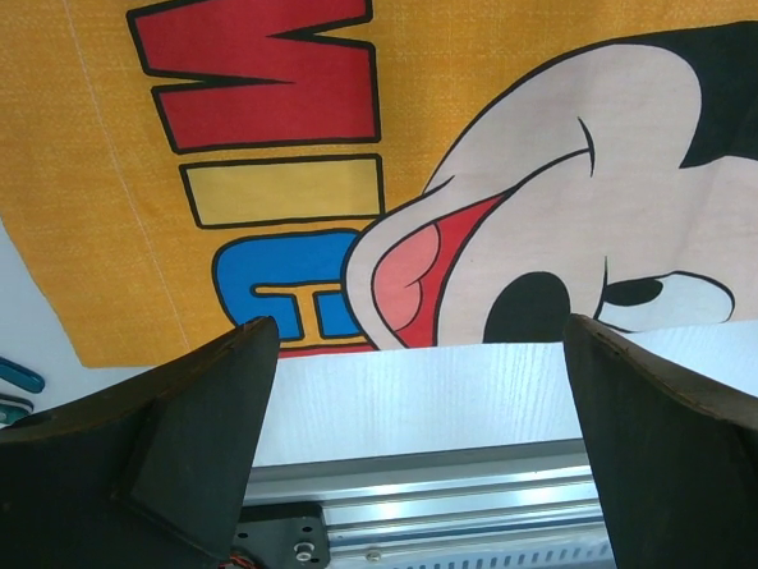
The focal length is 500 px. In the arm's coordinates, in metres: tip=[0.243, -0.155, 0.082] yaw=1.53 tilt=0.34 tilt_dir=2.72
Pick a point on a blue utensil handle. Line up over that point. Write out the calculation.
Blue utensil handle: at (15, 374)
Where the gripper would land: (399, 223)
Offset right in the image ≈ -0.181 m
Offset up in the image ≈ -0.067 m
Image right, in the arm's axes = (cos(yaw), sin(yaw)) = (cos(1.53), sin(1.53)) = (0.041, 0.999)
Image up, in the arm's axes = (-sin(yaw), cos(yaw)) = (-0.999, 0.041)
Move = offset right · image right + offset up · image up = -0.181 · (0.041, 0.999) + (-0.067) · (-0.999, 0.041) = (0.060, -0.184) m
Goal = tip + move = (0.243, -0.155) + (0.060, -0.184) = (0.303, -0.339) m
Distance to move = √(0.060² + (-0.184)²) = 0.194 m
Lined up already (within 0.02 m)? 0.194 ≥ 0.02, so no
